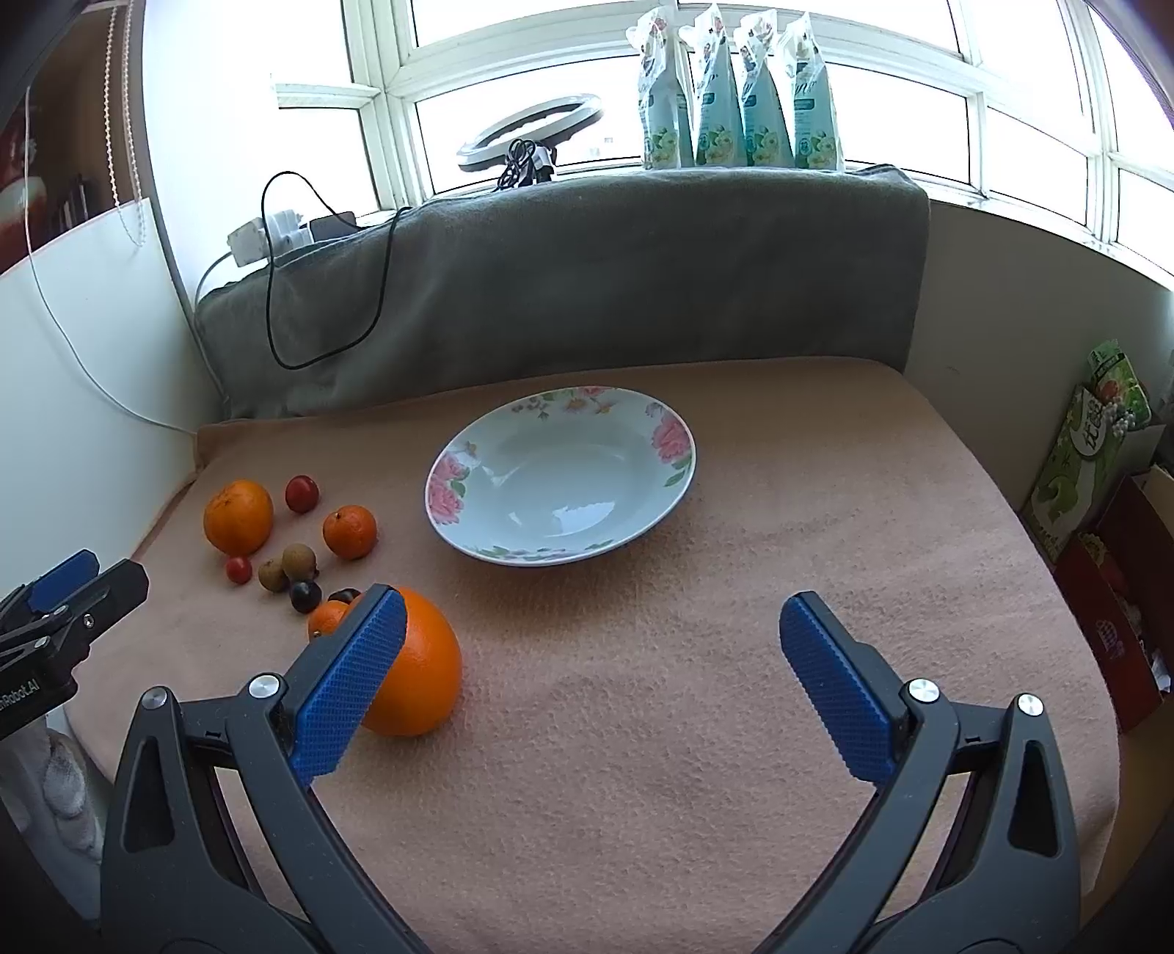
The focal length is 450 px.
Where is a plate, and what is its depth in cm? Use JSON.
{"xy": [665, 481], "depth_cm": 27.1}
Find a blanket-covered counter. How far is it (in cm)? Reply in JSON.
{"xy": [698, 698], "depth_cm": 17.9}
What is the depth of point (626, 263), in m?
0.344
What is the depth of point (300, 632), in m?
0.235
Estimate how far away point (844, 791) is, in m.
0.127
